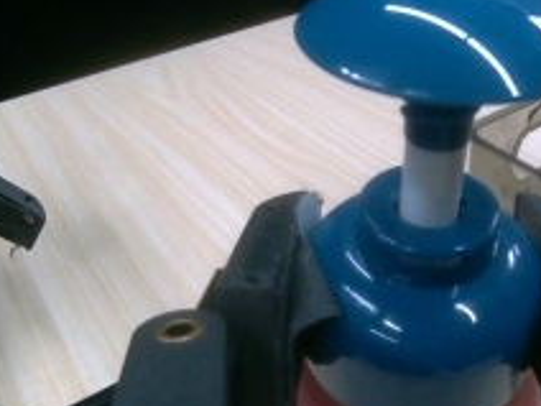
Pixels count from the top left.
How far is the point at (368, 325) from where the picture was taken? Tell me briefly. The depth is 2.5 in.
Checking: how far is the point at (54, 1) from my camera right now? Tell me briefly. Maybe 34.1 in.
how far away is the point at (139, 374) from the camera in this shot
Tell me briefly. I'd estimate 2.4 in.
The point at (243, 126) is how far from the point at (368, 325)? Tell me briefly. Just about 12.7 in.
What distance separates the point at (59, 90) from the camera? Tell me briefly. Roughly 17.8 in.
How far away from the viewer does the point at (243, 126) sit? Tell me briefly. 14.9 in, roughly.
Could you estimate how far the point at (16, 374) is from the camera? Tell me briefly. Somewhere near 9.6 in.
